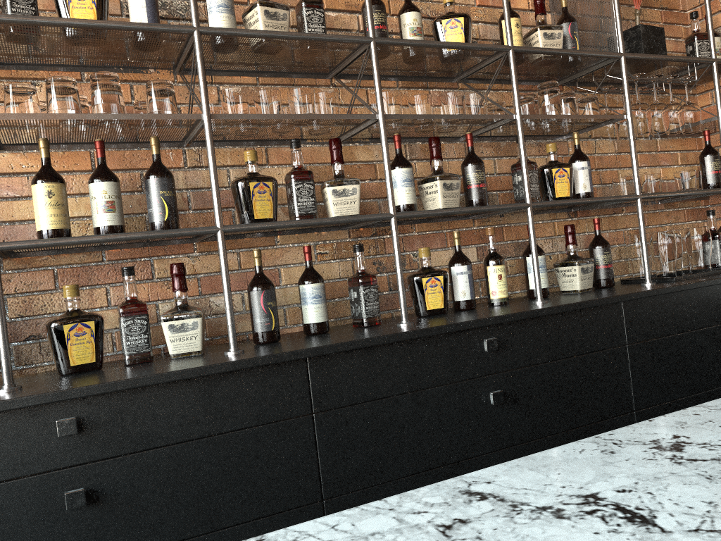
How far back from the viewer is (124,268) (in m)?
1.80

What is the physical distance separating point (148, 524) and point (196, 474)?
0.52ft

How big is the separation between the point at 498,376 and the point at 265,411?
0.78 meters

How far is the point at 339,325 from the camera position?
2.28 m

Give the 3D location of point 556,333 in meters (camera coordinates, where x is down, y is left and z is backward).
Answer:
(0.21, -0.67, -2.13)

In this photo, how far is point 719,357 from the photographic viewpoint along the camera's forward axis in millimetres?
2477

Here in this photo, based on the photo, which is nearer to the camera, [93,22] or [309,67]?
[93,22]

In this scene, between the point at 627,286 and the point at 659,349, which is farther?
the point at 627,286

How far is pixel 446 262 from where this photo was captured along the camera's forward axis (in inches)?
99.3

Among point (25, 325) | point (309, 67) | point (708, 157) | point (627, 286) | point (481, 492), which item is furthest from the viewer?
point (708, 157)

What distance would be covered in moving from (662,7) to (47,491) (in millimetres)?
3361

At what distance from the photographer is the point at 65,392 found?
4.74 feet

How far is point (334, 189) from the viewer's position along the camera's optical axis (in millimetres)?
2040

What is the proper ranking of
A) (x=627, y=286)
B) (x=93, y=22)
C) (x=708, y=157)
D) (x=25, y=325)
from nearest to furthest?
(x=93, y=22) → (x=25, y=325) → (x=627, y=286) → (x=708, y=157)

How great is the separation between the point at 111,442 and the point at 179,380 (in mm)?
215

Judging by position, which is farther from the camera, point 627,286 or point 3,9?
point 627,286

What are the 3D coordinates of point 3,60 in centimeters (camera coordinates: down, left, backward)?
(-62, 106, -185)

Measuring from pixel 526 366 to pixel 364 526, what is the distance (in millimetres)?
1693

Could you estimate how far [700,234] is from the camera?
2.70 meters

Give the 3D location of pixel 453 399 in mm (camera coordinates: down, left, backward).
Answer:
(400, -287, -1935)

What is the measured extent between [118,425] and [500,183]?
1.80 meters

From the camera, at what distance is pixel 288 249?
2238 mm

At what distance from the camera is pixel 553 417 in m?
2.10
